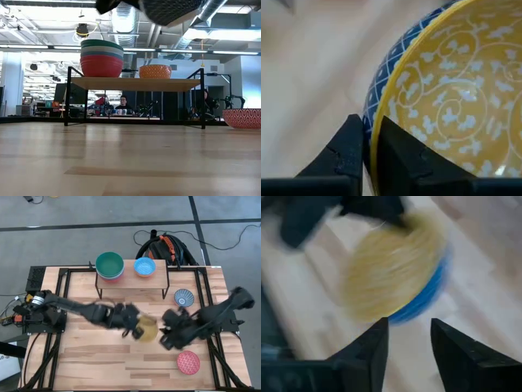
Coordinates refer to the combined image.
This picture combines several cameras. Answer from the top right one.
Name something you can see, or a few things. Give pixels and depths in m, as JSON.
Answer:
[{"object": "yellow bowl", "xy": [486, 88], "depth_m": 0.147}]

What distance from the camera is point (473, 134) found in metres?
0.147

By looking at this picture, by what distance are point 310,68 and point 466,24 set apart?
27.2 centimetres

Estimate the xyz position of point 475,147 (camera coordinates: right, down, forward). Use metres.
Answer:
(0.043, 0.026, 0.147)

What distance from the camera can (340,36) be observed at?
38.7cm

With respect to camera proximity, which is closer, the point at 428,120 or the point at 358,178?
the point at 358,178

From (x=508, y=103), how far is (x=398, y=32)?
0.300m

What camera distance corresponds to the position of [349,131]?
87mm

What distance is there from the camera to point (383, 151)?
0.280 ft

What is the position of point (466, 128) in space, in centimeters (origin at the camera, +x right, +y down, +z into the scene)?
(3.8, 1.6, 14.5)

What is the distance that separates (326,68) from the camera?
36.1 cm

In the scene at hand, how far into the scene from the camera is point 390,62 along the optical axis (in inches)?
3.95

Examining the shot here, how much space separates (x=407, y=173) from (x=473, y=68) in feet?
0.300

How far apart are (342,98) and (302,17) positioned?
0.471ft

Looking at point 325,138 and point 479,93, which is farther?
point 325,138

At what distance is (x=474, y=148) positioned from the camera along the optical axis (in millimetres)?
147

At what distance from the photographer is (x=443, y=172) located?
0.065m

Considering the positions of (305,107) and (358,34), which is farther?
(358,34)
